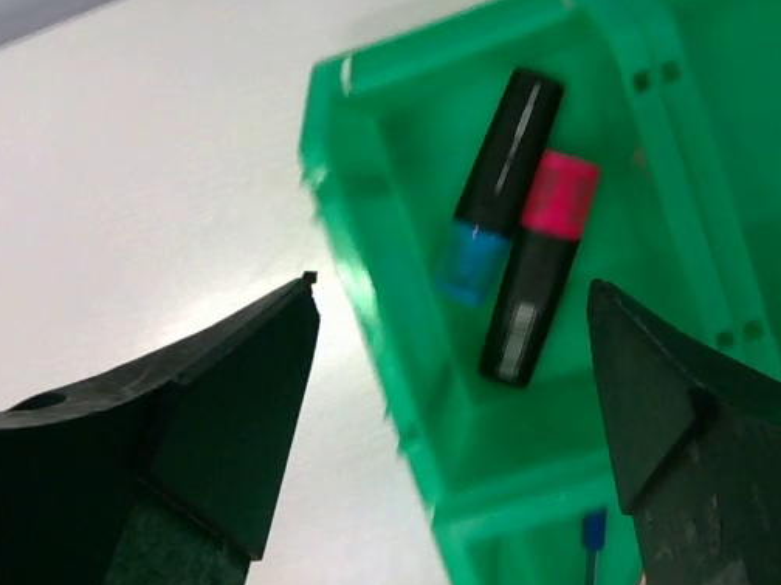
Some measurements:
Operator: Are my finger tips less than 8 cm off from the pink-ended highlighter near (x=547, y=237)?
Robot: No.
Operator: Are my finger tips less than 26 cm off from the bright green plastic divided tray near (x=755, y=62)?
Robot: Yes.
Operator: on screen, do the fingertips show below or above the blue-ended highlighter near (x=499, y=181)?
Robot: Below.
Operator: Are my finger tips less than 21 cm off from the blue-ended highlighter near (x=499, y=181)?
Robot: Yes.
